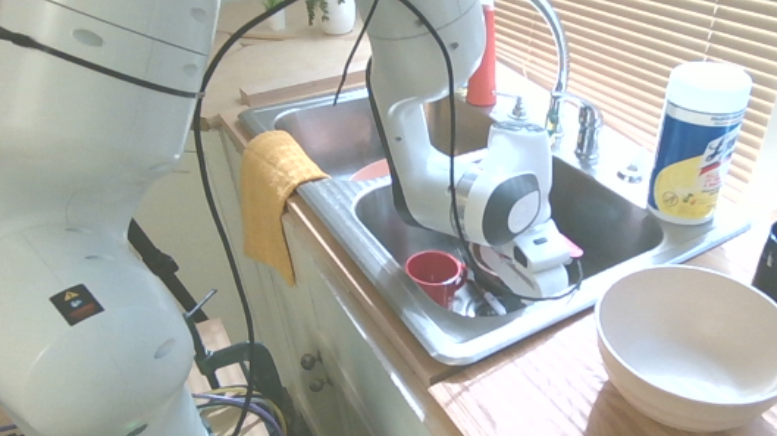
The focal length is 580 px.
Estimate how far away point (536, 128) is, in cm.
71.7
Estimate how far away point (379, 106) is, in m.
0.615
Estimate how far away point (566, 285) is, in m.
0.772
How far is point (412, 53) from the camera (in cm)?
50.2
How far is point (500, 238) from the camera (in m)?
0.681
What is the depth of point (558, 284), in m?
0.766
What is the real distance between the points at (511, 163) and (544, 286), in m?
0.173
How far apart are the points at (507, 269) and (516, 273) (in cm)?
2.8
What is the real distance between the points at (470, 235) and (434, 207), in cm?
5.6
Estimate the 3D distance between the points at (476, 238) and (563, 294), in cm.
16.1
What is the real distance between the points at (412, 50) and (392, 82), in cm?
5.8
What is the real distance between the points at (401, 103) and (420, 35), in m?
0.097
